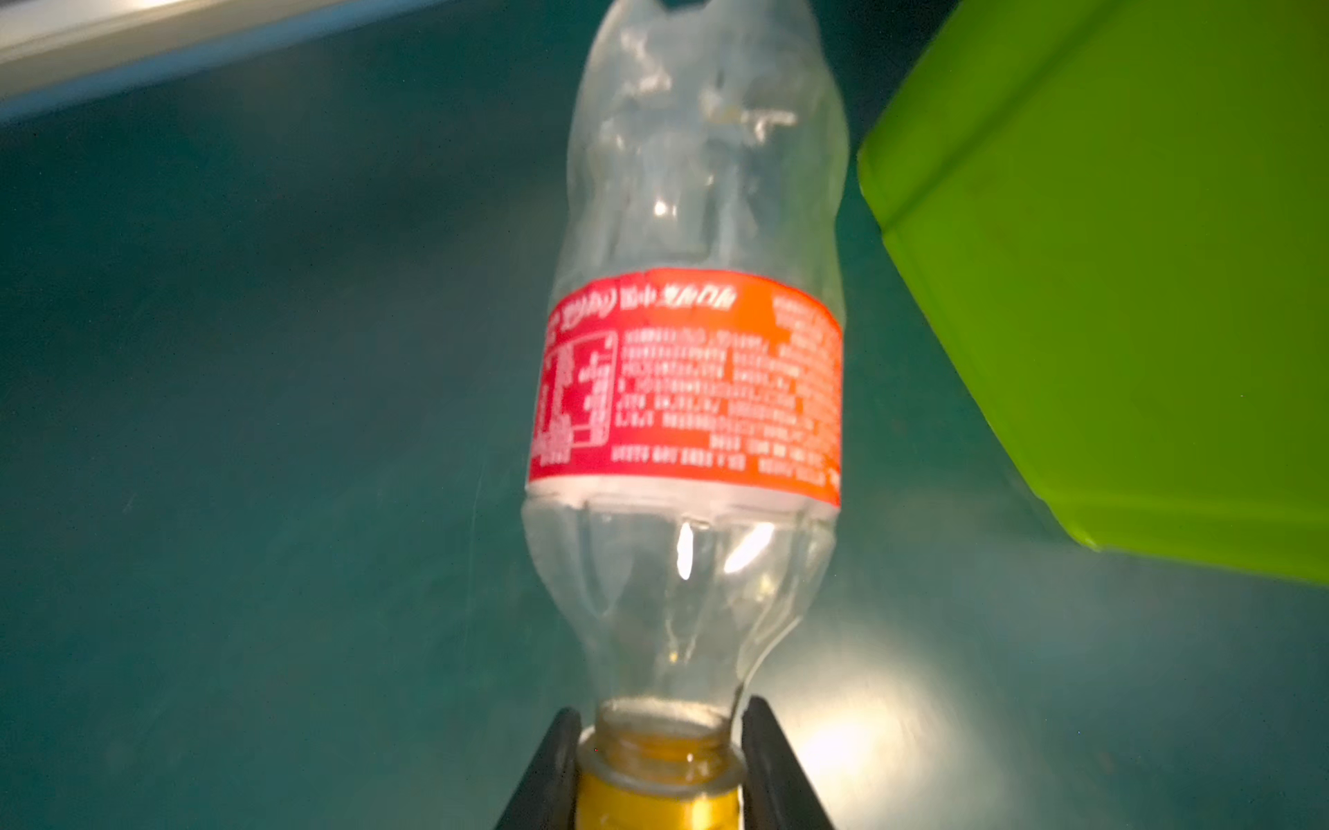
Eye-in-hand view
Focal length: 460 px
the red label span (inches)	2.4
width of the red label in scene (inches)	1.4
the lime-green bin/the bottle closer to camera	bottle
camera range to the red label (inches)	3.2
